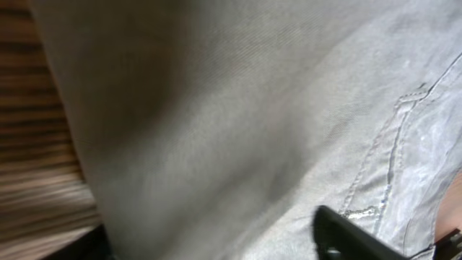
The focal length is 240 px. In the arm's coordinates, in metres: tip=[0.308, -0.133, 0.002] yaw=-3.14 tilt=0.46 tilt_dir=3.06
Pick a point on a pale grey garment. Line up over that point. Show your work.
Pale grey garment: pixel (260, 109)
Where the gripper would land: (214, 188)
Gap right in the image ≈ 0.023 m
Gap up in the image ≈ 0.036 m
Image right, in the arm's axes = (cos(yaw), sin(yaw)) = (cos(-3.14), sin(-3.14)) = (-1.000, -0.002)
Image up, in the arm's axes = (-sin(yaw), cos(yaw)) = (0.002, -1.000)
Move = gap right × image right + gap up × image up = 0.023 × (-1.000, -0.002) + 0.036 × (0.002, -1.000) = (-0.023, -0.036) m
Goal = tip + move = (0.308, -0.133) + (-0.023, -0.036) = (0.285, -0.169) m
Length of the move = √((-0.023)² + (-0.036)²) = 0.043 m
Lined up before the move (within 0.02 m)? 0.043 ≥ 0.02, so no
